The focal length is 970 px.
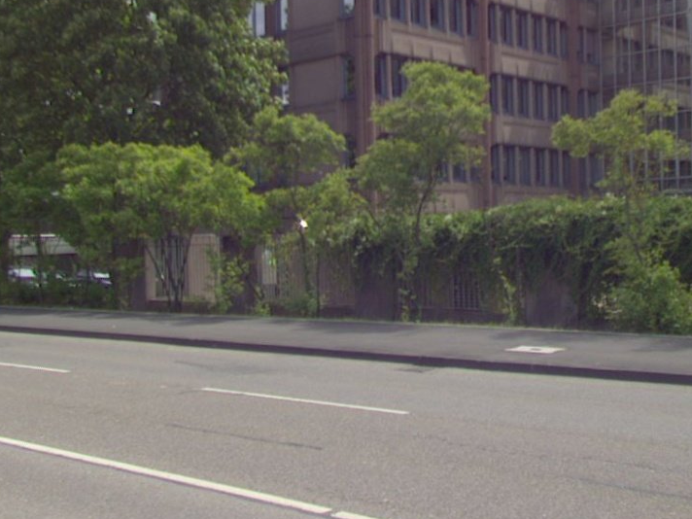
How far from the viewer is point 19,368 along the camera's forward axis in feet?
46.4

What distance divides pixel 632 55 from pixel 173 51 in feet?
87.9

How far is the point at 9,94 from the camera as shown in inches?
1174

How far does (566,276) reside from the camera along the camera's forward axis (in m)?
18.7

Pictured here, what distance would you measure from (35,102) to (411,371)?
22.1 m

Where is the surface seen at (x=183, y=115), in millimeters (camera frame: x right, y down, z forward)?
(-5042, -4371, 30273)

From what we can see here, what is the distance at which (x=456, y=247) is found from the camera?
20180 mm

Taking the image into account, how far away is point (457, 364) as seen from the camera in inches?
511

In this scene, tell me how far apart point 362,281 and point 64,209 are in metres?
10.0

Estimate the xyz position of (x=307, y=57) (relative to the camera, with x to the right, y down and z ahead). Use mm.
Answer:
(-1476, -7708, 38079)

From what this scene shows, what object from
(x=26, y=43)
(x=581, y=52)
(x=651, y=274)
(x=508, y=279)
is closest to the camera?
(x=651, y=274)

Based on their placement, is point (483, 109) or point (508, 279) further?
point (508, 279)

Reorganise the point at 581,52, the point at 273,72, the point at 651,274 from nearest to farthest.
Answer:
the point at 651,274 → the point at 273,72 → the point at 581,52

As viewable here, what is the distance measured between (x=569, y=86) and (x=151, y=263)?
25512 mm

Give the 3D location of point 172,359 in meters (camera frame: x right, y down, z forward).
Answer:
(-2.67, 1.50, 15.10)

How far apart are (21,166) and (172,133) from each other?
16.3ft

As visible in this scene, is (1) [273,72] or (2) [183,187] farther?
(1) [273,72]

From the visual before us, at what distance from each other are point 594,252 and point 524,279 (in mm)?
1734

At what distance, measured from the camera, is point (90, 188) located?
2524 cm

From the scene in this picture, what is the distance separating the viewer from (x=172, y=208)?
896 inches

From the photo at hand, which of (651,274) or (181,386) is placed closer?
(181,386)

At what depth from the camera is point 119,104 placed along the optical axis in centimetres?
2775

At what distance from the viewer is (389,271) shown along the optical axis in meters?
21.4
